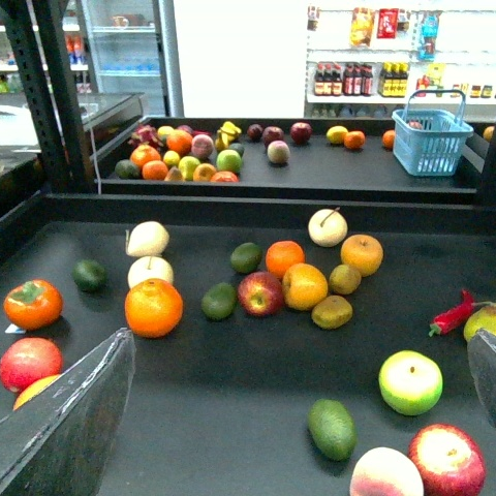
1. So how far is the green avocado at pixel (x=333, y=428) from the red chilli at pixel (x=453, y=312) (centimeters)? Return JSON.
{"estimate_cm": 33.9}
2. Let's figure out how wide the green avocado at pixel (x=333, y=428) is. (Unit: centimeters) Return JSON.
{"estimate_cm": 5.2}
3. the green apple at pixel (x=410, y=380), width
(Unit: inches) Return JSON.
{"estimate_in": 3.2}
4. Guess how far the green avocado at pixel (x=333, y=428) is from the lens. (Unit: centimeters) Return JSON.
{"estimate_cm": 49.7}
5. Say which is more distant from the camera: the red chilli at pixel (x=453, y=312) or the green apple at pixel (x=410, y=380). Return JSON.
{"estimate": "red chilli"}
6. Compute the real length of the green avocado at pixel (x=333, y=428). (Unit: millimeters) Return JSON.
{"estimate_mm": 74}
